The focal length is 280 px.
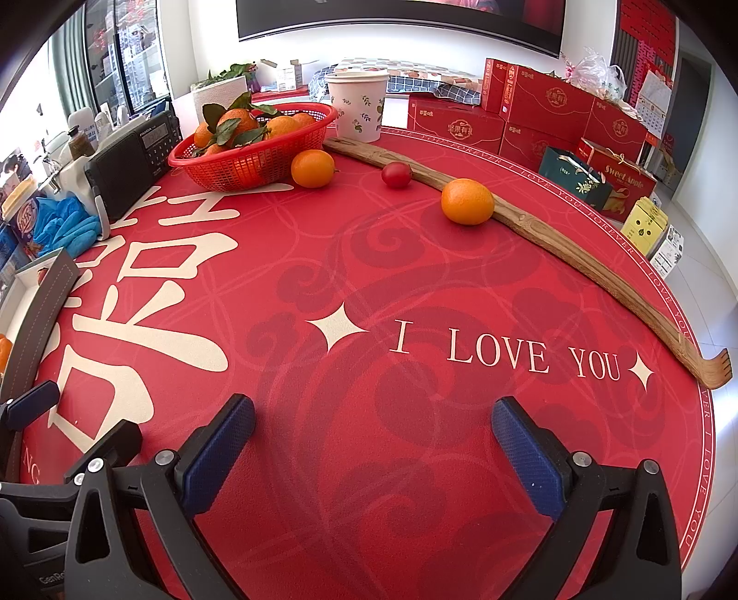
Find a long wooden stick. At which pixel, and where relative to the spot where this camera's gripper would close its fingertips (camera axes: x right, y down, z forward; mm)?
(576, 263), offset (142, -73, 30)

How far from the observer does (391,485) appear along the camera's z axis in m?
0.094

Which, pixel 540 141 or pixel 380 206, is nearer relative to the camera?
pixel 380 206

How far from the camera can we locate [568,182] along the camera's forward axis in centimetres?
80.0

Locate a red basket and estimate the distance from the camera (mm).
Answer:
(251, 156), 177 mm

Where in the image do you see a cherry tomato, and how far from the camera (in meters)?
(396, 176), 0.201 meters

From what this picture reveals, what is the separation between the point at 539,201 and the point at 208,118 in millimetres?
313

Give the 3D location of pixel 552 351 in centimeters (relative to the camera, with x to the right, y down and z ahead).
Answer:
(9.5, 1.8, 12.8)

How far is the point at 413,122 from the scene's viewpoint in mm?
1018

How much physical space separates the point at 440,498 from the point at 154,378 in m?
0.148

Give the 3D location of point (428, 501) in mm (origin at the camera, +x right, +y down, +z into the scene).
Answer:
(22, 70, 90)

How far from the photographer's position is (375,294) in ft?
0.487

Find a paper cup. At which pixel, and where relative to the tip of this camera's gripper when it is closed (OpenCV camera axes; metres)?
(358, 105), offset (-0.015, -0.255, 0.108)

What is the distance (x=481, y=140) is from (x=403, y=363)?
127.1 centimetres

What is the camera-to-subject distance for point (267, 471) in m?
0.096

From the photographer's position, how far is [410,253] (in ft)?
0.549

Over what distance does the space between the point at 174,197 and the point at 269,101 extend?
1.458 metres

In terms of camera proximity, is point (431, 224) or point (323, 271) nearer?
point (323, 271)

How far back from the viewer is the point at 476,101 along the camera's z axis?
103.2 cm

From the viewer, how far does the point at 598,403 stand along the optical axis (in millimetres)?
108

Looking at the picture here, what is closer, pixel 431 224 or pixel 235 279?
pixel 235 279
